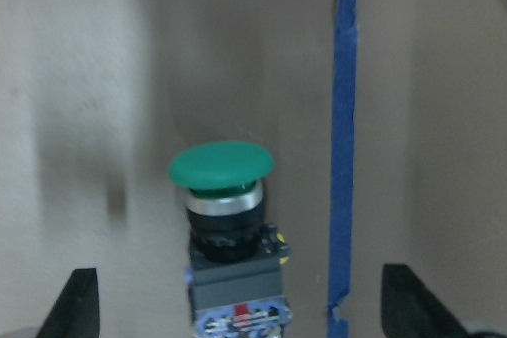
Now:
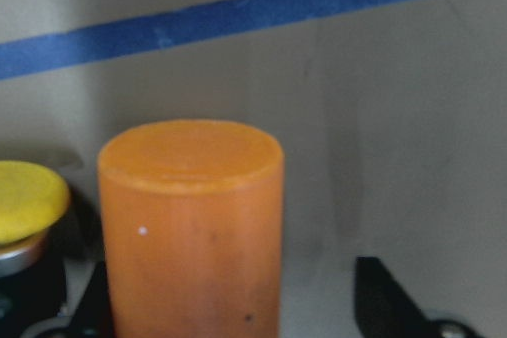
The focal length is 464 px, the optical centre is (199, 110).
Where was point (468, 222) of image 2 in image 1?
[147, 160]
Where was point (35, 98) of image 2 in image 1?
out of view
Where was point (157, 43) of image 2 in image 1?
out of view
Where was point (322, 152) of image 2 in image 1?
[25, 79]
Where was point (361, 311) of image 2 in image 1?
on the gripper
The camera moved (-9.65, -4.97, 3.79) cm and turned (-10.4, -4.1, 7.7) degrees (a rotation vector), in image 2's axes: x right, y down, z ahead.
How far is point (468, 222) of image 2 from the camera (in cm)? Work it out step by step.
Same point in image 1: (147, 160)
Lens distortion: small
With the camera's turn undone = (147, 160) rotated by (10.4, 4.1, -7.7) degrees = (182, 80)
Shift in x = 182 − 468 = -286 px
Pixels from centre = 182 − 199 = -17 px
Depth = (focal length × move right − pixels from centre × move ahead) / shift = (464 × (-9.65) − (-17) × 3.79) / (-286) = (-4477.6 − (-64.43)) / (-286) = -4413.17 / (-286) = 15.4 cm
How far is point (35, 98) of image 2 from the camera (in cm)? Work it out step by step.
Same point in image 1: out of view, so can't triangulate
Estimated depth ≈ 13.4 cm
